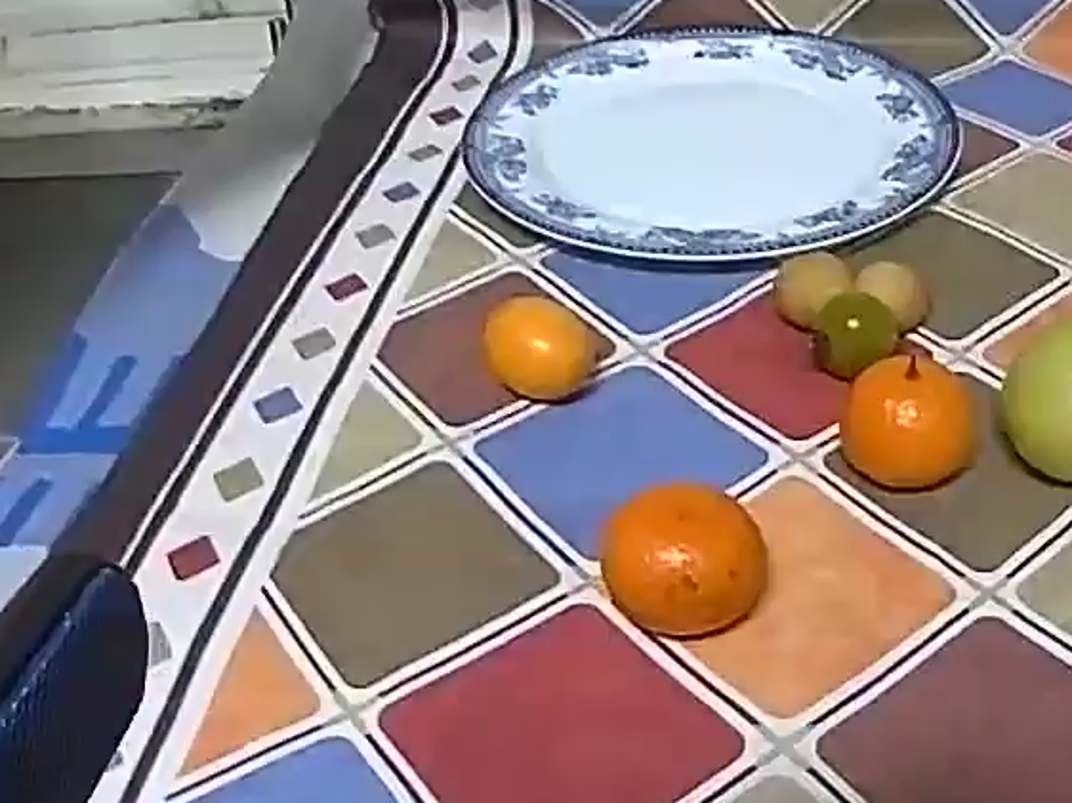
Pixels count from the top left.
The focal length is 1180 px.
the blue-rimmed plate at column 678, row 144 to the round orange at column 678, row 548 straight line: 27.4 centimeters
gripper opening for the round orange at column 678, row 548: 4.3 centimeters
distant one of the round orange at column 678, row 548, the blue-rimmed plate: The blue-rimmed plate
